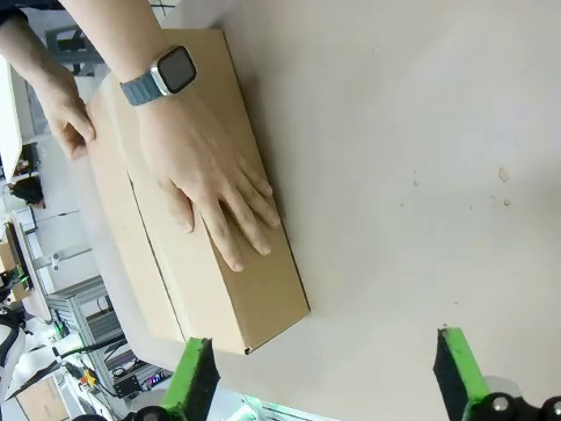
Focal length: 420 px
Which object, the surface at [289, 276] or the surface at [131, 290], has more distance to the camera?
the surface at [131, 290]
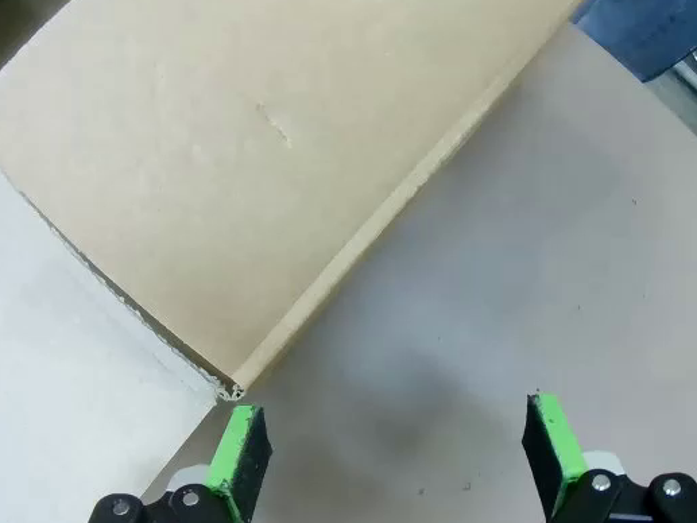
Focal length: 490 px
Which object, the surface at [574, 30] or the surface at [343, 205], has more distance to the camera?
the surface at [574, 30]
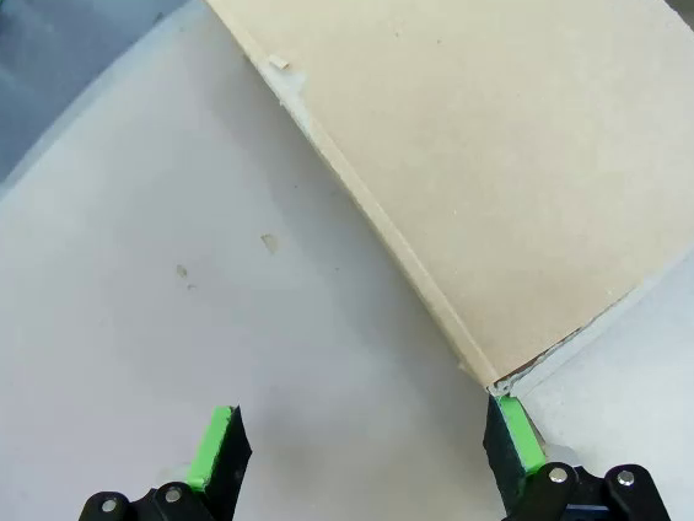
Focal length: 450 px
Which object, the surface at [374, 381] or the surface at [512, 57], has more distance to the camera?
the surface at [374, 381]
